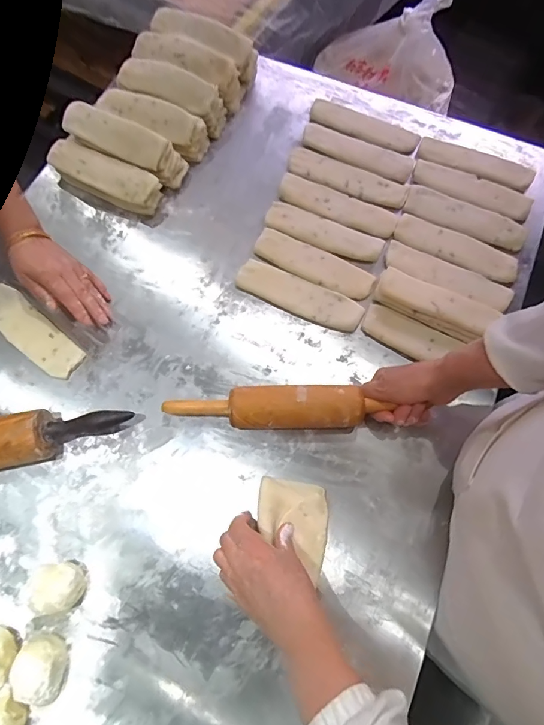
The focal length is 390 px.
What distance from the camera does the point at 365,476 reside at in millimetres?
513

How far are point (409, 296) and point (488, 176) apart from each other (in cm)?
29.2

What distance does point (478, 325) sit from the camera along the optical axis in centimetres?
54.7

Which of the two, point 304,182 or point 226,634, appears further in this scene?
point 304,182

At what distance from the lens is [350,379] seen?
55.3 cm

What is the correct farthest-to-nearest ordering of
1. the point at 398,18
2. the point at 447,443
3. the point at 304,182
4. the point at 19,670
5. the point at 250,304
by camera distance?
the point at 398,18 > the point at 304,182 > the point at 250,304 > the point at 447,443 > the point at 19,670

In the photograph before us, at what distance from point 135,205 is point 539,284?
3.992ft

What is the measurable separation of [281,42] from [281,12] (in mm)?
53

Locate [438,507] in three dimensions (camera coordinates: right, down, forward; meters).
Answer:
(0.210, 0.183, 0.496)

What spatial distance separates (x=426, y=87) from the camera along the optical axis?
86.3 cm

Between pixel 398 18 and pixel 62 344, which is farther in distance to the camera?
pixel 398 18

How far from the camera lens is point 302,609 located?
0.373 metres

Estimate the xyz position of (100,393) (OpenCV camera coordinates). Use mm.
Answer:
(-236, 43, 542)

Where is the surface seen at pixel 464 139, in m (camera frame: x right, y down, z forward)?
(0.339, -0.393, 0.692)

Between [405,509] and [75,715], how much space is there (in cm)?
44.1

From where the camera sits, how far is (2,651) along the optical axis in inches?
16.94

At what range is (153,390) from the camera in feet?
1.798

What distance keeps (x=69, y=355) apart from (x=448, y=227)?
613mm

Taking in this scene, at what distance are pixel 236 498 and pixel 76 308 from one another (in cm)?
32.6

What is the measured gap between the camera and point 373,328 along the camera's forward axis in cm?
57.5

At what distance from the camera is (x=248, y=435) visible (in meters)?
0.523

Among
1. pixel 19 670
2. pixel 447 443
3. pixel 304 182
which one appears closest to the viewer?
pixel 19 670

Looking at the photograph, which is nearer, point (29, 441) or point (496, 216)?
point (29, 441)
